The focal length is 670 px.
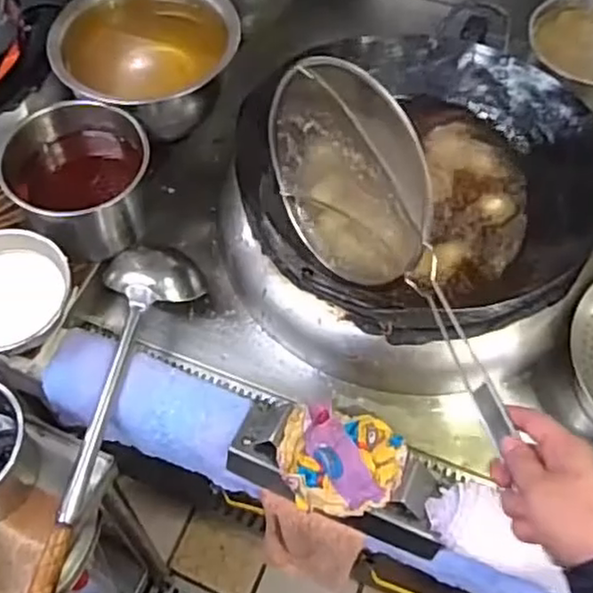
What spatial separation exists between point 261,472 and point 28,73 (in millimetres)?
721

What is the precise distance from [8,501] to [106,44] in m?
0.655

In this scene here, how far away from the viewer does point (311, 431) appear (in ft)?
2.518

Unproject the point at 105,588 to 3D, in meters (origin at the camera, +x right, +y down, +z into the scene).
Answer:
(-0.355, 0.543, 1.179)

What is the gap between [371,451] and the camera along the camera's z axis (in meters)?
0.760

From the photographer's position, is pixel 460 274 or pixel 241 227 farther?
pixel 241 227

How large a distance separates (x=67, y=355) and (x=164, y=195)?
315 millimetres

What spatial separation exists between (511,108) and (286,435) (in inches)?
21.14

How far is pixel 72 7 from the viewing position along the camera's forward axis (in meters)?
0.959

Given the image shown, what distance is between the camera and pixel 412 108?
3.026 ft

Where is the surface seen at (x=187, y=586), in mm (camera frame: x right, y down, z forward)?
(-242, 637, 1413)

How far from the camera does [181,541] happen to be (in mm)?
1443

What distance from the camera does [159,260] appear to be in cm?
88.7

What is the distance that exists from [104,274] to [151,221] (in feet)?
0.463

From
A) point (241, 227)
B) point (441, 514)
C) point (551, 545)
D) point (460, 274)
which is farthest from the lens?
point (241, 227)

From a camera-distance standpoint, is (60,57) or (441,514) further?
(60,57)

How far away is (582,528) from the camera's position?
0.439 meters

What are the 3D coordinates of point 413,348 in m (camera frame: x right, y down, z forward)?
(0.140, 0.066, 0.832)

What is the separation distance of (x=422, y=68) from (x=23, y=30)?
630 mm

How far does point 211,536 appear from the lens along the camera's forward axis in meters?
1.450

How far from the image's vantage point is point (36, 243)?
2.717 feet

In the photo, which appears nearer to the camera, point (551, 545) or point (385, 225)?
point (551, 545)

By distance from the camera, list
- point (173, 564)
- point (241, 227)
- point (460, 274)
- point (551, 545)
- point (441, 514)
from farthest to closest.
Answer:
1. point (173, 564)
2. point (241, 227)
3. point (460, 274)
4. point (441, 514)
5. point (551, 545)
